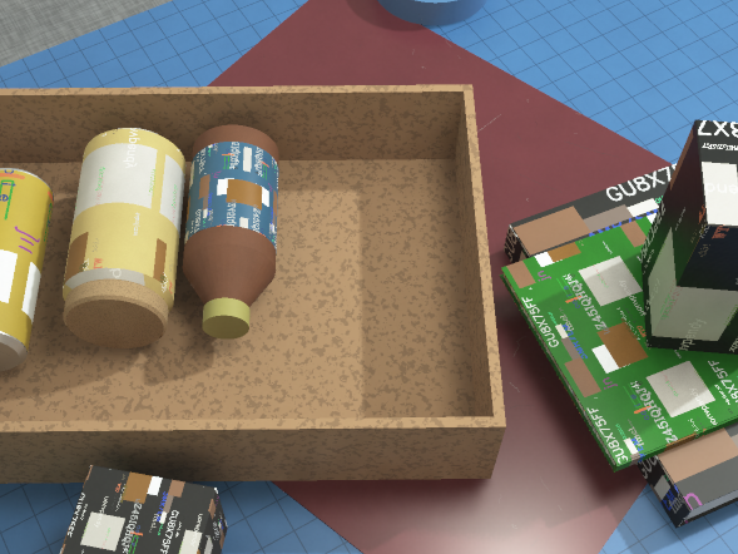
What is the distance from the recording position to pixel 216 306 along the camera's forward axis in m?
0.658

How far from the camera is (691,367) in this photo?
0.648 metres

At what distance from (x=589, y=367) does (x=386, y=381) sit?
0.426ft

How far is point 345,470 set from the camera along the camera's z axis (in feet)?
2.079

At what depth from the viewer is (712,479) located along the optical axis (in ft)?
2.027

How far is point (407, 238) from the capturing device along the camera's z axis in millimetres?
744

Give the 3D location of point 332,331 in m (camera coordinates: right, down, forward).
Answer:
(-0.024, 0.037, 0.701)

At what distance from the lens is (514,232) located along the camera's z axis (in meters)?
0.716

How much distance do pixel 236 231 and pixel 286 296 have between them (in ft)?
0.223

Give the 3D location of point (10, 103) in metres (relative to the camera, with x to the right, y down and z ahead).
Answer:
(-0.249, -0.120, 0.724)

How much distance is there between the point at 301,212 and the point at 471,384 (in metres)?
0.180

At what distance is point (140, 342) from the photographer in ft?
2.231

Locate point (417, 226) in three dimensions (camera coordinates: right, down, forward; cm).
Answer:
(3.5, -3.6, 75.0)

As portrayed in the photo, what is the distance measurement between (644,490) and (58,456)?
0.357 metres

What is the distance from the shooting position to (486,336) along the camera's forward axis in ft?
2.027

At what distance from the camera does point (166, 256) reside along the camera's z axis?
0.671 meters
